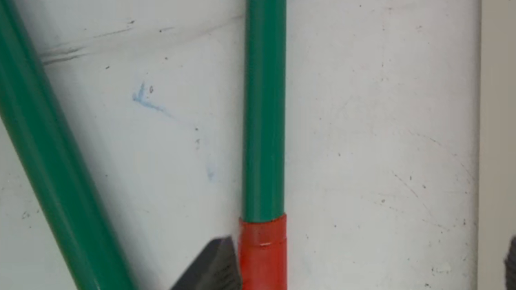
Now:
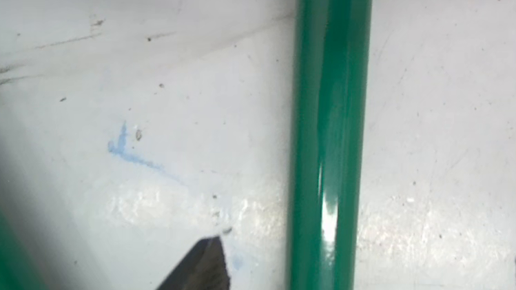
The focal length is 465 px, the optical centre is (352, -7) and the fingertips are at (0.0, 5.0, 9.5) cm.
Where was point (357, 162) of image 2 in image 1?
[283, 105]
